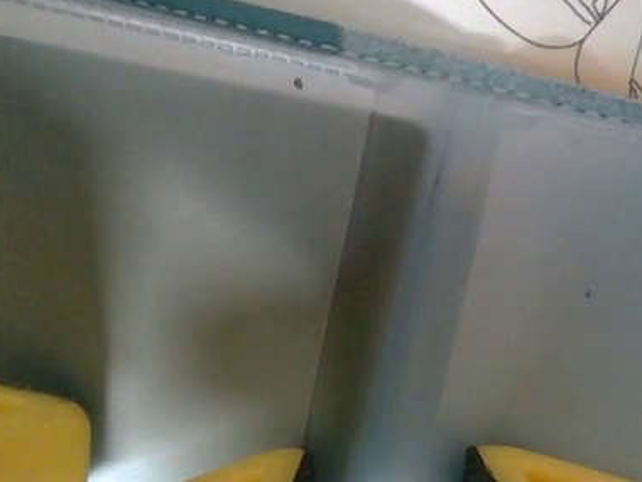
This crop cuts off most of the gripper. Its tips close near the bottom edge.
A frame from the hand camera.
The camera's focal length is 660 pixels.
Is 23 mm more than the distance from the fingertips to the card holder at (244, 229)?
No
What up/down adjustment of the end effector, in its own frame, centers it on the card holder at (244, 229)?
Up 34 mm
